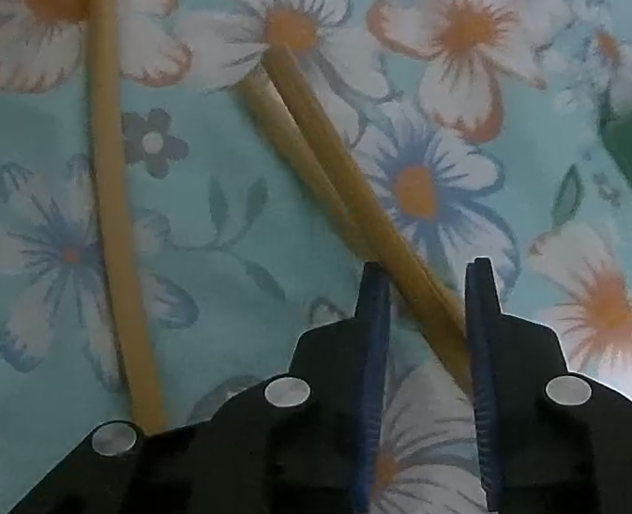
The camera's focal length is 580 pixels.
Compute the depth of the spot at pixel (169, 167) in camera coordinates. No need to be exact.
13 cm
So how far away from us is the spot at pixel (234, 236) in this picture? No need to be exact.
13 cm
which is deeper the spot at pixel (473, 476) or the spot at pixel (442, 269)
the spot at pixel (442, 269)
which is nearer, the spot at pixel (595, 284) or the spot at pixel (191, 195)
the spot at pixel (191, 195)
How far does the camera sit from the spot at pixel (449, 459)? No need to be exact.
13 cm
